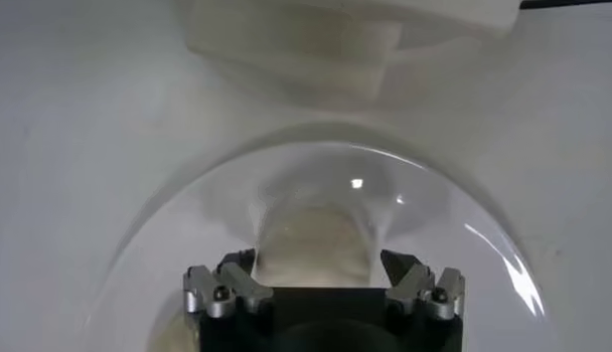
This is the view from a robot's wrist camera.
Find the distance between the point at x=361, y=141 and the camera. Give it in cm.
Somewhere near 26.5 cm.
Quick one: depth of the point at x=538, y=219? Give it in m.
About 0.262 m from the camera.
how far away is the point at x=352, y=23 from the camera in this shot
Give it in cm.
I'd estimate 27.7 cm.
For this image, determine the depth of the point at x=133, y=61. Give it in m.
0.267 m.
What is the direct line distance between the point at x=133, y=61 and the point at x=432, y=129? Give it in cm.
They're about 24.7 cm apart.
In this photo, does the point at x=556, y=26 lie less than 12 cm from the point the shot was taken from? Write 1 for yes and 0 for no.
0
